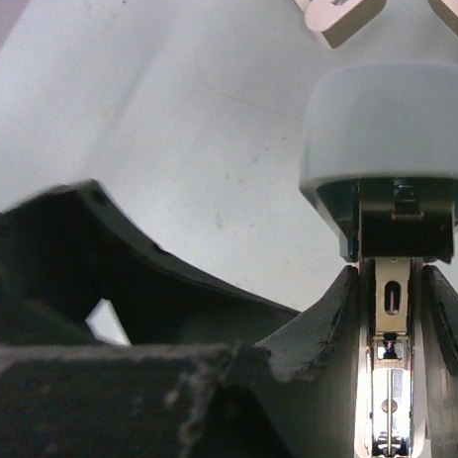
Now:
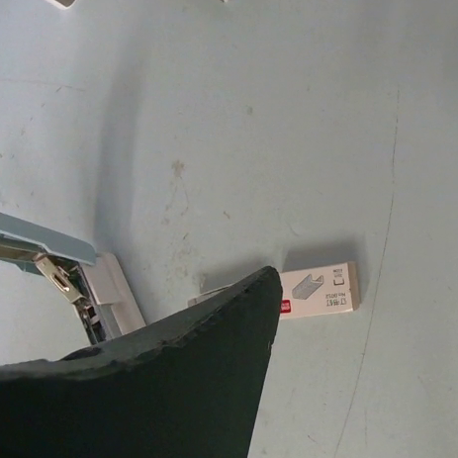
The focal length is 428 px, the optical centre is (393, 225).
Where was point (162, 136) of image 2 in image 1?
hidden
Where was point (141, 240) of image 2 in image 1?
hidden
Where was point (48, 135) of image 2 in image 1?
[283, 170]
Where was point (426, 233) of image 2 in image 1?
out of view
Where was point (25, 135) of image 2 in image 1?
[257, 163]
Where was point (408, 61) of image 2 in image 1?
out of view
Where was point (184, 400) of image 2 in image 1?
on the gripper
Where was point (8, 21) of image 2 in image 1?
[265, 47]
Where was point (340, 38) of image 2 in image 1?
out of view
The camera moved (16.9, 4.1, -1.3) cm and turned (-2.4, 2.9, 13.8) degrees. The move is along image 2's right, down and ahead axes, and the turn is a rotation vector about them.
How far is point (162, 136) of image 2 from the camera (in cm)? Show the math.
In image 1: hidden, so can't triangulate
Estimated depth ≈ 32.4 cm
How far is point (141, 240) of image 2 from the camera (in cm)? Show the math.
In image 1: hidden, so can't triangulate
Estimated depth ≈ 32.1 cm
